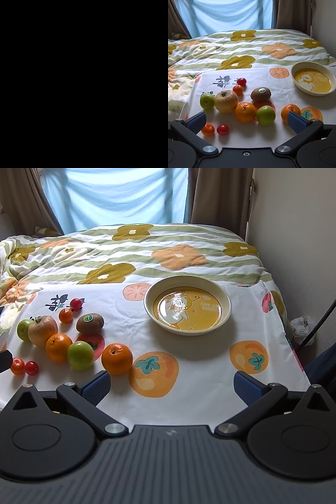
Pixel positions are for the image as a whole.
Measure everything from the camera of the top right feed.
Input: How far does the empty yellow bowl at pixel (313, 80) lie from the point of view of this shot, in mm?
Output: That's 453mm.
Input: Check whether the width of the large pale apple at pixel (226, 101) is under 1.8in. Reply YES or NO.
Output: NO
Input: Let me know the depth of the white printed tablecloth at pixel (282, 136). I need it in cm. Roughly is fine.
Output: Approximately 31cm.
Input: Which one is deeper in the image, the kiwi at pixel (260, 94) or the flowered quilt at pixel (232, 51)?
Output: The flowered quilt is further away.
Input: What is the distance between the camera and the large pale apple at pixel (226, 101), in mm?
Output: It's about 343mm away.
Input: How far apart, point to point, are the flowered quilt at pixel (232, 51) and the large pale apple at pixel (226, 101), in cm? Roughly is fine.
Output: Estimated: 79cm.
